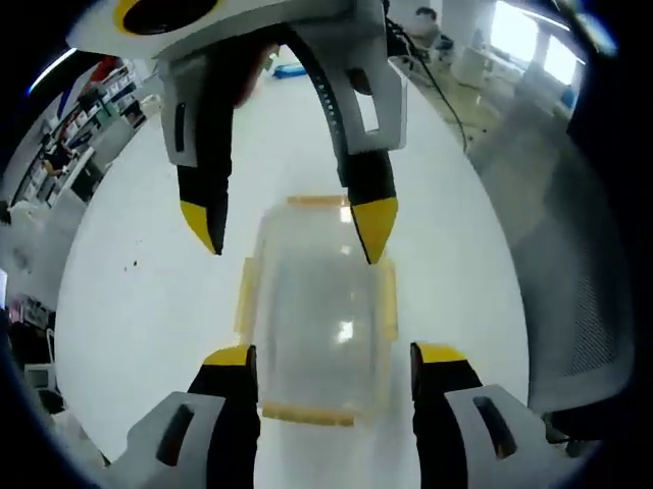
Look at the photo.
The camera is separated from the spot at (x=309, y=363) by 19 centimeters.
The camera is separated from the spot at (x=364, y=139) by 8 centimeters.
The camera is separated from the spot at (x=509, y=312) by 19 centimeters.
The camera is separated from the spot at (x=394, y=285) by 22 centimeters.
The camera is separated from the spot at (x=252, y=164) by 33 centimeters.
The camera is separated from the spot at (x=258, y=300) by 23 centimeters.
